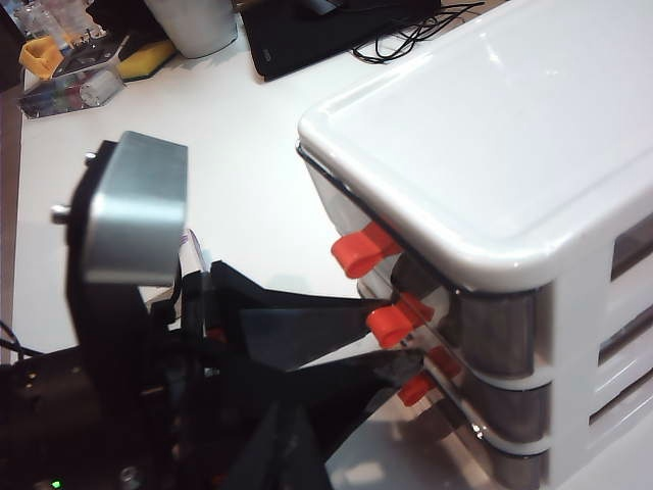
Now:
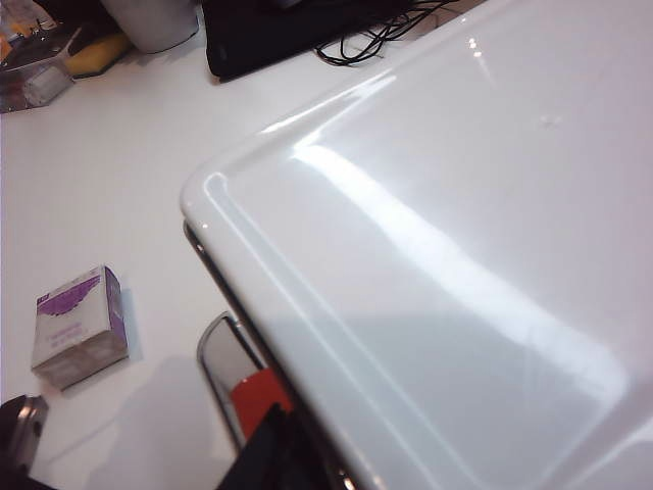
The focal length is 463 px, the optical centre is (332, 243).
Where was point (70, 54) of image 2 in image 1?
[121, 59]
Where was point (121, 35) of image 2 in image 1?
[167, 42]
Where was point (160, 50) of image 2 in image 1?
[204, 55]
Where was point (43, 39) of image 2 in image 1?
[94, 46]
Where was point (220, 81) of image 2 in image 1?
[265, 80]
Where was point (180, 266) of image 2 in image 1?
[248, 231]
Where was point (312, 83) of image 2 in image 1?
[351, 79]
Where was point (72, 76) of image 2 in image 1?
[123, 79]
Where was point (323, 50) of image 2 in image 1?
[360, 50]
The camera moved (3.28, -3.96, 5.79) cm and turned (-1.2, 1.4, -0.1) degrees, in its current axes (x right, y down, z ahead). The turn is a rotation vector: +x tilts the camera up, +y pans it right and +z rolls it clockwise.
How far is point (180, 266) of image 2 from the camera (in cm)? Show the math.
Match in image 1: (248, 231)
Lens distortion: small
Corrected for the turn = (248, 231) rotated by (1.2, -1.4, 0.1) degrees = (236, 221)
Parallax in x = 236 - 180 = 56 px
Pixels from centre = 236 - 332 = -96 px
Depth = (focal length * move right - pixels from centre * move ahead) / parallax = (463 * 3.28 - (-96) * 5.79) / 56 = (1518.64 - (-555.84)) / 56 = 2074.48 / 56 = 37.0 cm
